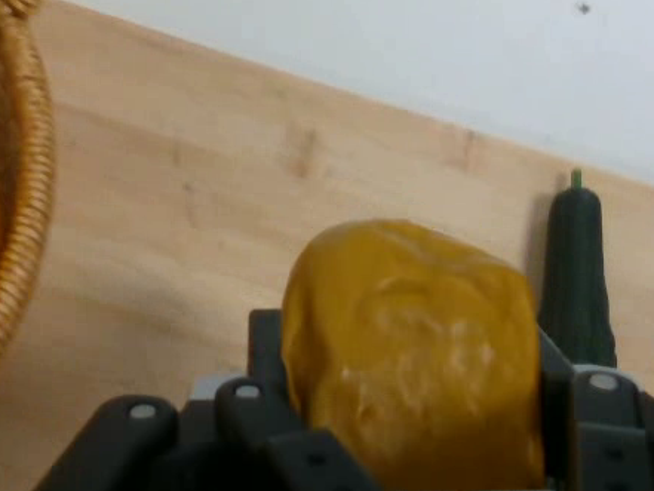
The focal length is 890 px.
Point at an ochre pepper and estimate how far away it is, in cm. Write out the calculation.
Location: (413, 349)
Endpoints: (284, 361), (539, 351)
Span in pixels = √((539 − 284)² + (361 − 351)²) = 255 px
Actual span ≈ 4.5 cm
Distance = focal length × actual span ÷ span in pixels = 890 × 4.5 ÷ 255 = 15.7 cm
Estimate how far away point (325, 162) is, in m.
0.36
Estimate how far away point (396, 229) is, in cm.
18.1
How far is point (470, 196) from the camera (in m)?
0.36
